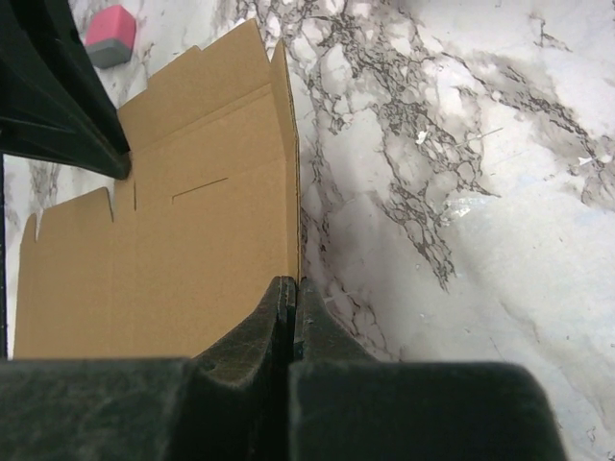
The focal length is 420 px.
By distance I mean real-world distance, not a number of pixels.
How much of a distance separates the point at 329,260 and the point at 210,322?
84 millimetres

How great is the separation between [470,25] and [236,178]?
17.5cm

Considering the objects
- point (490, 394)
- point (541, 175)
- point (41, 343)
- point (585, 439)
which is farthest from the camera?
point (41, 343)

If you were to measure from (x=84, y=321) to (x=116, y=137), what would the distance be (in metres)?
0.126

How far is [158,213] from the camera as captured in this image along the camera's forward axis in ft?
0.826

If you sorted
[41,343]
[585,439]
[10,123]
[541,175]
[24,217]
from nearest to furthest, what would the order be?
[585,439]
[541,175]
[10,123]
[41,343]
[24,217]

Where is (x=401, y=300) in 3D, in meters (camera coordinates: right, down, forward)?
(0.053, 0.039, 0.235)

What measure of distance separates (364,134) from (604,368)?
18.0 cm

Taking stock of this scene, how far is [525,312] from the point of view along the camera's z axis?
206 millimetres

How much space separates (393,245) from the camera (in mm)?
244

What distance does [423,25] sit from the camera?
0.884ft

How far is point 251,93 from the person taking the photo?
210 millimetres

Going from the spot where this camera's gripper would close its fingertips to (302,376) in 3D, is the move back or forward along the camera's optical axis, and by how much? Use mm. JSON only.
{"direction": "back", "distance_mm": 116}

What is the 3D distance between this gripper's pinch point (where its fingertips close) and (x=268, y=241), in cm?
5.0

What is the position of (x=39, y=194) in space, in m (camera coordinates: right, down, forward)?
(-0.263, -0.035, 0.412)

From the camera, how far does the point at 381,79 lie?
273 millimetres

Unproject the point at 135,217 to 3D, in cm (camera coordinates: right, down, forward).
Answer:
(-11.0, -0.8, 26.7)

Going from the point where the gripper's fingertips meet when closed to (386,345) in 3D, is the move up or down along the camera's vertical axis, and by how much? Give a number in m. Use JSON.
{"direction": "down", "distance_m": 0.044}

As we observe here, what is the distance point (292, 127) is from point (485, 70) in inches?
5.18

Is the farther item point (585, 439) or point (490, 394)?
point (585, 439)

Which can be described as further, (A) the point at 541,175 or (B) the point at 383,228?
(B) the point at 383,228

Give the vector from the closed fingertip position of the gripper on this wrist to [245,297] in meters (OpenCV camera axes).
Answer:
(-0.026, 0.012, 0.048)

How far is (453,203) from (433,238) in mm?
23

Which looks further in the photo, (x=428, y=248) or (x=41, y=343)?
(x=41, y=343)

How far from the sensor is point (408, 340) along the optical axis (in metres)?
0.227

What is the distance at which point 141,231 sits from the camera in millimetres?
260

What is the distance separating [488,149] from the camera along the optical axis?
0.233 meters
